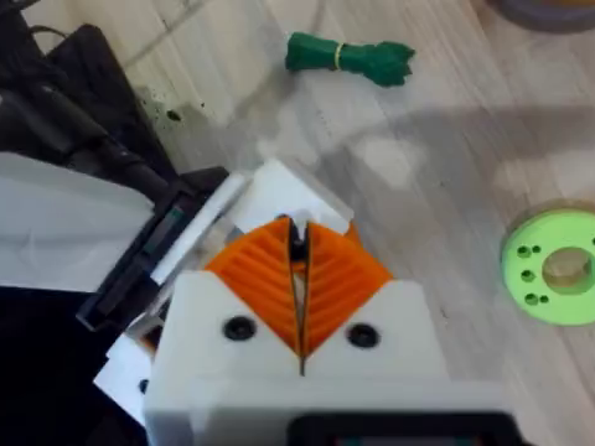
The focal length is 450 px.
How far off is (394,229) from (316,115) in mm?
118

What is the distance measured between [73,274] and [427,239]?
27.6 centimetres

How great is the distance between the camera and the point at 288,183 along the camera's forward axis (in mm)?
213

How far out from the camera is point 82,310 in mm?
236

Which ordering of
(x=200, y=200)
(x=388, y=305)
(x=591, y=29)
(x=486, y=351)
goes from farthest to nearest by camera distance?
(x=486, y=351), (x=591, y=29), (x=200, y=200), (x=388, y=305)

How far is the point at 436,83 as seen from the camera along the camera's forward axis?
0.358m

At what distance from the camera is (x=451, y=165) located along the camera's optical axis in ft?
1.206

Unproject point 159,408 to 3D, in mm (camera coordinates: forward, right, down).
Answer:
(115, -35, 47)

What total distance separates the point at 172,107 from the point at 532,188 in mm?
315

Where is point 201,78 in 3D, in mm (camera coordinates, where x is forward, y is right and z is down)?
(404, -86, -130)

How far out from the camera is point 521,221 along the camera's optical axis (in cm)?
36.4

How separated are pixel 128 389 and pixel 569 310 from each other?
31.8 centimetres

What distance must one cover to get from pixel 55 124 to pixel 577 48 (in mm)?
351

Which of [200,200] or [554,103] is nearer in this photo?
[200,200]

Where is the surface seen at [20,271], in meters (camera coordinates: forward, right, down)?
(0.190, -0.118, 0.021)

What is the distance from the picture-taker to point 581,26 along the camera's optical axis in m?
0.328

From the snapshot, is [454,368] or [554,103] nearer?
[554,103]

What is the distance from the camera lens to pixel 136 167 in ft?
0.782

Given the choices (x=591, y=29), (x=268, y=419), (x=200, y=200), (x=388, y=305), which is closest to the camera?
(x=268, y=419)

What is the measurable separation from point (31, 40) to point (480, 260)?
459mm

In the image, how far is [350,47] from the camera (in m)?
0.346

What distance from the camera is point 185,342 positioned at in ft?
0.449

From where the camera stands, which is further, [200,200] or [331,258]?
[200,200]
